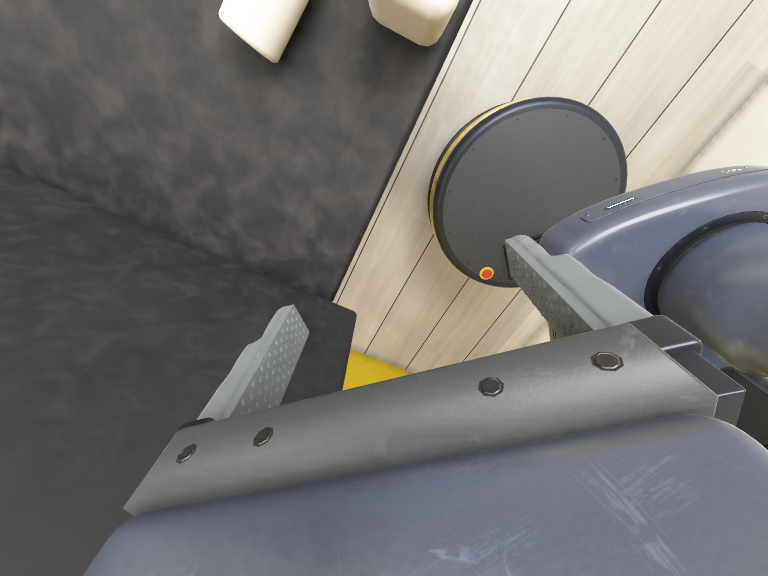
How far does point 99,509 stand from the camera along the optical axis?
0.21m

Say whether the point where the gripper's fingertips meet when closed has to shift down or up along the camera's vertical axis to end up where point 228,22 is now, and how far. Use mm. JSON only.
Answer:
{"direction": "up", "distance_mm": 278}

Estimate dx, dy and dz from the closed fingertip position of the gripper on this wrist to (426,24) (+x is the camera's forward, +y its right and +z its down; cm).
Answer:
(12.7, 3.3, -24.9)

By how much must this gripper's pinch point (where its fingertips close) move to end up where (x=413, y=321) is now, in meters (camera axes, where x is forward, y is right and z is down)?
(1.298, 0.135, 0.161)

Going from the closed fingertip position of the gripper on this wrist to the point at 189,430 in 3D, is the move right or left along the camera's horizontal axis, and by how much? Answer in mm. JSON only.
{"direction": "left", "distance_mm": 58}

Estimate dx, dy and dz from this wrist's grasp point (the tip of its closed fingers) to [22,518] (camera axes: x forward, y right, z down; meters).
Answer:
(0.033, -0.235, 0.144)

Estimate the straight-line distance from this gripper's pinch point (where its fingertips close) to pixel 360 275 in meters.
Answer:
1.20

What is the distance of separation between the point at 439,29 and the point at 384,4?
58 millimetres

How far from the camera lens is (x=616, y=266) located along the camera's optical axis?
14.47 inches

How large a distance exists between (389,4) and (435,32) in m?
0.05

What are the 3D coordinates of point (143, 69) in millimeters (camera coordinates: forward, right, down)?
(389, -312, -283)

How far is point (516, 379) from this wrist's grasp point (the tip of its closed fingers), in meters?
0.10

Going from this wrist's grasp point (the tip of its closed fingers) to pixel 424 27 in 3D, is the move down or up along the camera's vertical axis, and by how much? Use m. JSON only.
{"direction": "up", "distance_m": 0.254}

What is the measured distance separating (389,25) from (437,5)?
102 millimetres

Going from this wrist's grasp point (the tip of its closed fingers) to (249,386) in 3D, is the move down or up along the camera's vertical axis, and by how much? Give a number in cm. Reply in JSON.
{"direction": "down", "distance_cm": 3.5}

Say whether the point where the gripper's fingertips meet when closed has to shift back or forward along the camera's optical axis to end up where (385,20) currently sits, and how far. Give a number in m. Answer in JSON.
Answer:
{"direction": "forward", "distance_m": 0.170}

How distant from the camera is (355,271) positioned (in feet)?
4.38

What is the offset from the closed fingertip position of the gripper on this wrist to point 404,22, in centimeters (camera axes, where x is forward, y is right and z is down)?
(14.9, 1.3, -27.0)

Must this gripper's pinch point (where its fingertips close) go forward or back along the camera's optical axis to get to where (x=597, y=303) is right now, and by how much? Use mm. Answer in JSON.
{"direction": "back", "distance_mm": 72}

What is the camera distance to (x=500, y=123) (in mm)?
828
